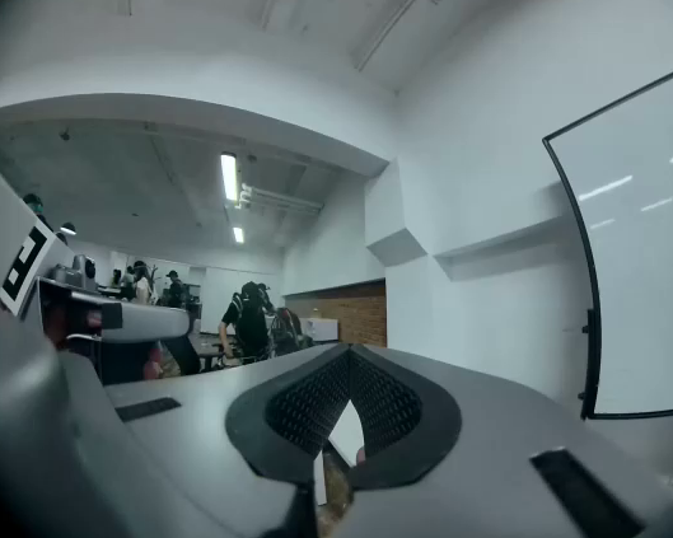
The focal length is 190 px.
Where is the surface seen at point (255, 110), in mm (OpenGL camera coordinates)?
(-461, 834, -800)

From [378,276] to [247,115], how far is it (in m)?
1.412

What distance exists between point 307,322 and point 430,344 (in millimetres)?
1882

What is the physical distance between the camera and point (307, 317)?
12.466ft

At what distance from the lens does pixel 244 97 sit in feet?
2.561

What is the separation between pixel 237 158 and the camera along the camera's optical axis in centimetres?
220.7

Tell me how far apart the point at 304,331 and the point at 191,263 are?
4.767m

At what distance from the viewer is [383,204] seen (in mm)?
1174

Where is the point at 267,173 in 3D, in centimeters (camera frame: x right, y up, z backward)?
(-116.2, 154.5, -287.5)

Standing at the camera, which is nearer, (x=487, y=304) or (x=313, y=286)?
(x=487, y=304)

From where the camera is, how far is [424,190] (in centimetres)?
105.8

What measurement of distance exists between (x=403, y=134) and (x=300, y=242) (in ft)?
10.775

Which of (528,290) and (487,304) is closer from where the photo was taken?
(528,290)

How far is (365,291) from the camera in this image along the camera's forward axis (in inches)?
76.42

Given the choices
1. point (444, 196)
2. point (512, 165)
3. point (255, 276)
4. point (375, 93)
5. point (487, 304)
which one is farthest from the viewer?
point (255, 276)

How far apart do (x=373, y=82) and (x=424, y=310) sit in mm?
1970

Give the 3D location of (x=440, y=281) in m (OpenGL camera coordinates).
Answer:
(0.582, -0.081, -0.986)

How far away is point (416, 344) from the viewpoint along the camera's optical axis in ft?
3.332

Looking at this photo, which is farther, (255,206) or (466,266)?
(255,206)

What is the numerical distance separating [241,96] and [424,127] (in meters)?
1.193

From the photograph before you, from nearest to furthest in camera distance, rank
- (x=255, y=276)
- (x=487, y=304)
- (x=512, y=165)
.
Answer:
(x=512, y=165)
(x=487, y=304)
(x=255, y=276)

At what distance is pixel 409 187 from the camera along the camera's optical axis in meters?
1.032

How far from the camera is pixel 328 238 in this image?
266.4 centimetres
